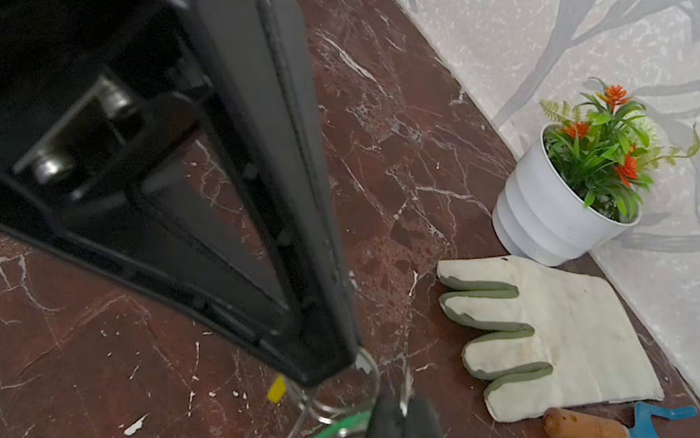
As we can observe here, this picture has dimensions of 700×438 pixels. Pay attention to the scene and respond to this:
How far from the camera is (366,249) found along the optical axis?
0.449 meters

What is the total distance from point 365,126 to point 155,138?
0.462 metres

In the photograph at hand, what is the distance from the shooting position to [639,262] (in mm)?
593

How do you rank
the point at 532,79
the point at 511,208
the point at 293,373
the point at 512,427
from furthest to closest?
the point at 532,79 > the point at 511,208 > the point at 512,427 > the point at 293,373

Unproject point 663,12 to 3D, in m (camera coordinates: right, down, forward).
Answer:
(0.375, -0.229, 0.505)

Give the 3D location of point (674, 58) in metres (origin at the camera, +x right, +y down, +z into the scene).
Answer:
(0.387, -0.177, 0.509)

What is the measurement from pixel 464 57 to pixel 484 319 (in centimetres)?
45.0

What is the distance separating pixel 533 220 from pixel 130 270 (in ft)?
1.456

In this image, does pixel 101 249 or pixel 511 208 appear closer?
pixel 101 249

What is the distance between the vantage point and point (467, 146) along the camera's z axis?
61.7cm

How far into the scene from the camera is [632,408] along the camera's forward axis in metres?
0.482

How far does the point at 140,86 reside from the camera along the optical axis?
0.270ft

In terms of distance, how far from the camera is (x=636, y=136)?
0.417m

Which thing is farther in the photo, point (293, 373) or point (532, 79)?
point (532, 79)

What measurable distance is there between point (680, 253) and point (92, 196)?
64.3 centimetres

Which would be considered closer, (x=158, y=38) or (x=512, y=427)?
(x=158, y=38)

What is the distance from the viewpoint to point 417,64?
682 mm

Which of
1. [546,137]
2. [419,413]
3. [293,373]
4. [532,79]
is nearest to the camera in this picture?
[419,413]

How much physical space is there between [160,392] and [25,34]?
0.290m

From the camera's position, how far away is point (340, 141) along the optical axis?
51.5 cm

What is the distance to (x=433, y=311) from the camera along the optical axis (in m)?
0.442

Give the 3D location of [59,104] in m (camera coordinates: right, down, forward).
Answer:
(-0.050, -0.019, 0.085)

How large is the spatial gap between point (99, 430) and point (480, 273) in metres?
0.315
